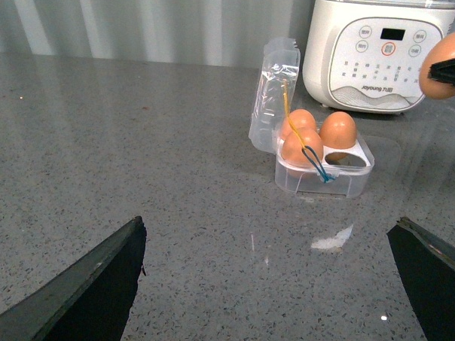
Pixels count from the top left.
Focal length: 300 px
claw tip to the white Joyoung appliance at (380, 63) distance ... 42 cm.
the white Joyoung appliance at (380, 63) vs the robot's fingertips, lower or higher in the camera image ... Higher.
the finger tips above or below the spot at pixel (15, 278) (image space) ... Above.
